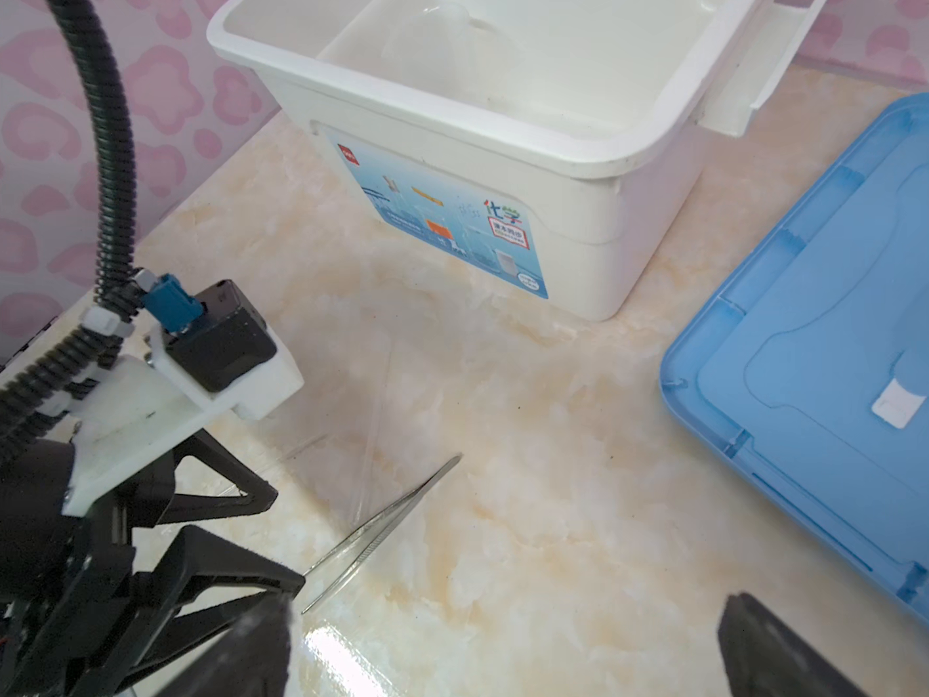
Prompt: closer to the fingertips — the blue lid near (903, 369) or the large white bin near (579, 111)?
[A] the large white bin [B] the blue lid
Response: B

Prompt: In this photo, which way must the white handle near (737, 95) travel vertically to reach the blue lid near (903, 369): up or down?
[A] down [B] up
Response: A

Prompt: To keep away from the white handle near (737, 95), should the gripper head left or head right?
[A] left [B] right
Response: A

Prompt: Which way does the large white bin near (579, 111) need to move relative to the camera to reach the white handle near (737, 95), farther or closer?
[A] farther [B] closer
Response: B

